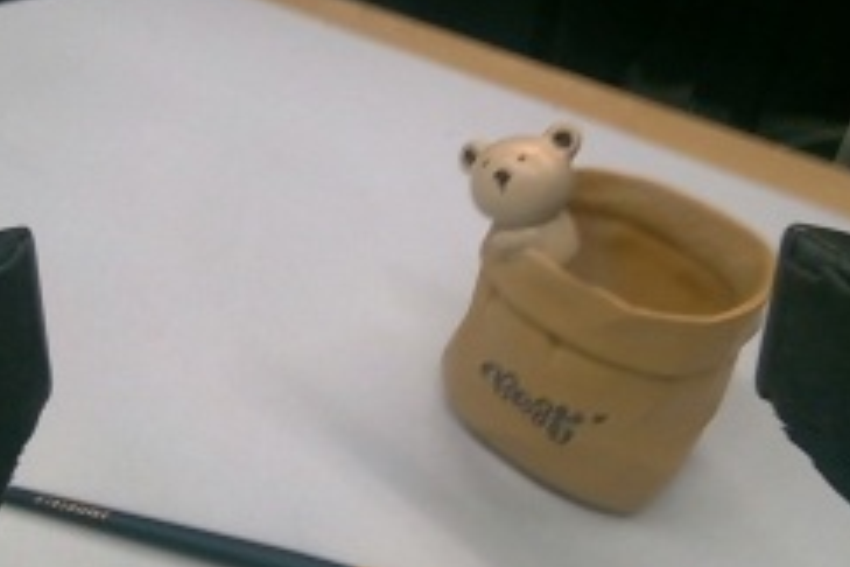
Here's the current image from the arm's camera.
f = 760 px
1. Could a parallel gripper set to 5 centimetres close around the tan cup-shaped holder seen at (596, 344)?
nope
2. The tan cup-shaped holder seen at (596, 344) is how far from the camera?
19.8 centimetres
